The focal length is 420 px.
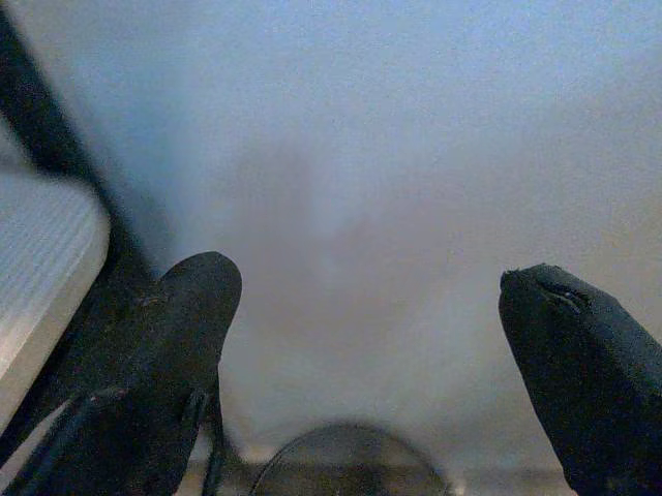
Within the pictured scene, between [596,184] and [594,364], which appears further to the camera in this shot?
[596,184]

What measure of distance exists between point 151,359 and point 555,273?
3.23 inches

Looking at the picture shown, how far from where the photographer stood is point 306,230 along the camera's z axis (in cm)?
33.2

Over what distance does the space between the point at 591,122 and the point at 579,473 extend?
24.6 cm

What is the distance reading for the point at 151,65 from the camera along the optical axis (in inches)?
9.31

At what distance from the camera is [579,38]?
0.723 feet

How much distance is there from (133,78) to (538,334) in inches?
9.85

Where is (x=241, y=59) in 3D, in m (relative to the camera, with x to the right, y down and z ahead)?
(-0.052, -0.105, 0.234)

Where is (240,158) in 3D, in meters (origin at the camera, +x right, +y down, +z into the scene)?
(-0.063, -0.060, 0.283)

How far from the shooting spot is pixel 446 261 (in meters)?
0.350

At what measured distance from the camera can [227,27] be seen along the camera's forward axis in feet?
0.724

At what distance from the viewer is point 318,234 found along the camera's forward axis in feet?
1.096

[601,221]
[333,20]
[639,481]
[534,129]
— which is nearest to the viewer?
[639,481]

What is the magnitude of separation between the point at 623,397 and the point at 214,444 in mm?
700

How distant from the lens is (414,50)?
22.8 centimetres

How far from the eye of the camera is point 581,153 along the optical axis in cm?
27.2

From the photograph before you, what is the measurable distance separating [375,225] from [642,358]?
26.3 centimetres

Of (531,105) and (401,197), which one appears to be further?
(401,197)

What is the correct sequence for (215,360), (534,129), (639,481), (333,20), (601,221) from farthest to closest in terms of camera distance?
(601,221) > (534,129) > (333,20) > (215,360) > (639,481)

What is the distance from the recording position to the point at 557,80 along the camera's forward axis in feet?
0.779

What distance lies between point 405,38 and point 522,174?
125mm

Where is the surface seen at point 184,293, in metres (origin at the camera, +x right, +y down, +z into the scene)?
(-0.027, 0.009, 0.077)

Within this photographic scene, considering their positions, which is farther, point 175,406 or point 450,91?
point 450,91
